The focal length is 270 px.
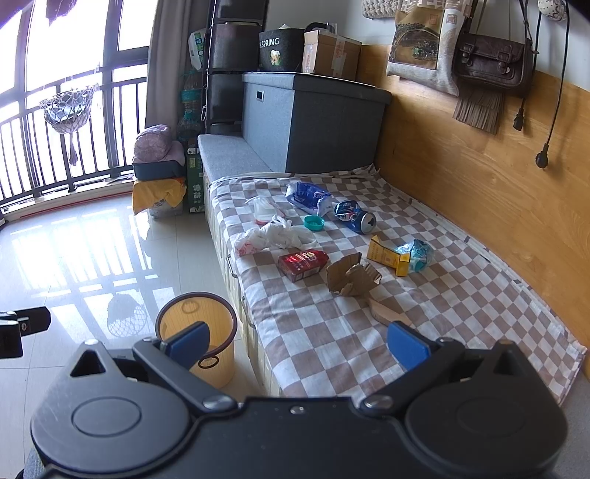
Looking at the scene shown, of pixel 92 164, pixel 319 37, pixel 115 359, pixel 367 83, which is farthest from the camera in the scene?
pixel 92 164

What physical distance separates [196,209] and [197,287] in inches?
27.34

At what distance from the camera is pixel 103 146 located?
5.335 feet

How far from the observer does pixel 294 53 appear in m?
0.915

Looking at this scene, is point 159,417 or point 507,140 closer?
point 159,417

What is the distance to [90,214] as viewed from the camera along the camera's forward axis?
1.570 meters

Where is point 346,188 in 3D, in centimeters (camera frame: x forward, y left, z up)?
(88.3, -14.7, 22.2)

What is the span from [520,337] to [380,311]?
337mm

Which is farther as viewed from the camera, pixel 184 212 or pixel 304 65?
pixel 184 212

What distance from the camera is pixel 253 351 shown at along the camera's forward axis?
0.744m

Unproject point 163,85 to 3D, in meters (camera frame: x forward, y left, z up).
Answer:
(1.452, 0.950, 1.173)

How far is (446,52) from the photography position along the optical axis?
461 millimetres

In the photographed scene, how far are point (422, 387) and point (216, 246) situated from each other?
4.158 feet

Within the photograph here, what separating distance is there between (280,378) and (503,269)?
0.605 m

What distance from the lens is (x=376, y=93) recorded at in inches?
30.82

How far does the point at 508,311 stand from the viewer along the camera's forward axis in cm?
48.0

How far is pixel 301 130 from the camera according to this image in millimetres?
787

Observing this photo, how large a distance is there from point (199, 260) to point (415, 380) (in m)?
1.389

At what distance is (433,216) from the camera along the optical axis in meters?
0.759

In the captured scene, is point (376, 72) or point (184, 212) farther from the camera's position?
point (184, 212)

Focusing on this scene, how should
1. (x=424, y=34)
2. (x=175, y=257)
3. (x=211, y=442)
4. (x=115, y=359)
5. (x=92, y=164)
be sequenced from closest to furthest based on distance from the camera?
1. (x=211, y=442)
2. (x=115, y=359)
3. (x=424, y=34)
4. (x=175, y=257)
5. (x=92, y=164)

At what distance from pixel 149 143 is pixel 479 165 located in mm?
1584

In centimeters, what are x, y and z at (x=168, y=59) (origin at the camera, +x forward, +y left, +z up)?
(134.2, 89.9, 132.8)
